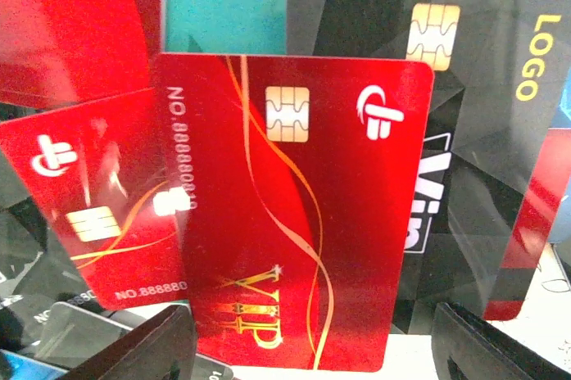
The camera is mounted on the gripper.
Operator: How should I move — left/right, up/down — so the gripper aims at the large blue VIP card at [223, 26]? Answer in m. Round it.
Robot: left 0.02 m, then up 0.07 m
Operator: What lateral and vertical jog brings the TCP onto the line toward the red VIP card at [295, 130]? Answer in m. Round it.
Robot: left 0.01 m, then up 0.05 m
Operator: What distance is the large blue VIP card at [223, 26] from the camera at? Answer in m. Round it.
Robot: 0.07 m
Operator: What distance is the red VIP card at [295, 130] from the camera at? Answer in m. Round it.
Robot: 0.07 m
